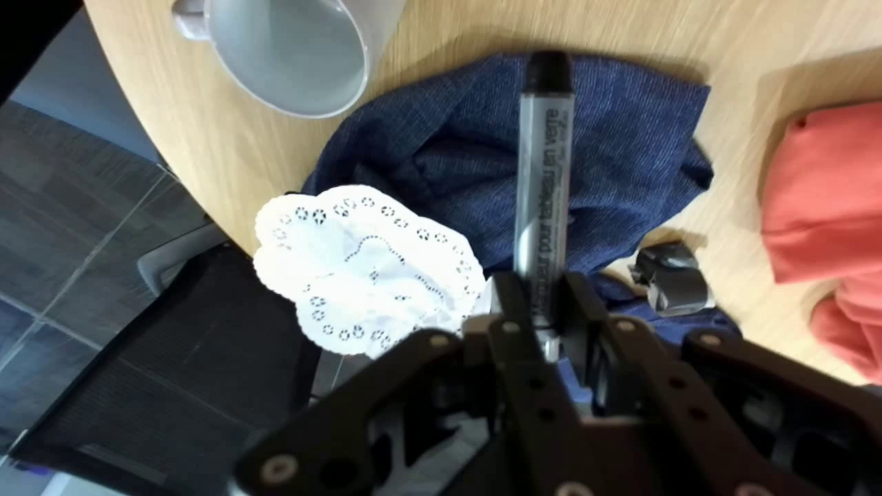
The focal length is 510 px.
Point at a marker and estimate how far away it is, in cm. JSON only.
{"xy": [544, 186], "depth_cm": 15.5}
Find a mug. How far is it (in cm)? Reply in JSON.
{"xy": [289, 55], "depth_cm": 30.6}
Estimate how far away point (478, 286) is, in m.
0.44
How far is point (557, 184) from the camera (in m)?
0.16
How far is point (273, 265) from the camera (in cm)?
48.2
